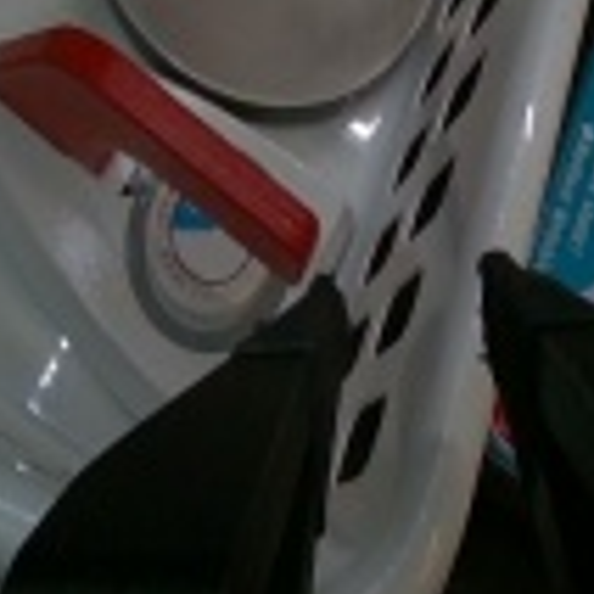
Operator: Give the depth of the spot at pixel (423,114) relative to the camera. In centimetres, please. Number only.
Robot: 26.2
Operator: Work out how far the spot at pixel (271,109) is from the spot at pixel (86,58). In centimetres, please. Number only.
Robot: 8.7
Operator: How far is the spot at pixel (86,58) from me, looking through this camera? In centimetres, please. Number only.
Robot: 20.2
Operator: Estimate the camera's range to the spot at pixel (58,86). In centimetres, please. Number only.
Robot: 21.1
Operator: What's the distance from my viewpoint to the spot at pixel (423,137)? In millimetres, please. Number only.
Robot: 254
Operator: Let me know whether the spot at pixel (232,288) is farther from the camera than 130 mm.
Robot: Yes
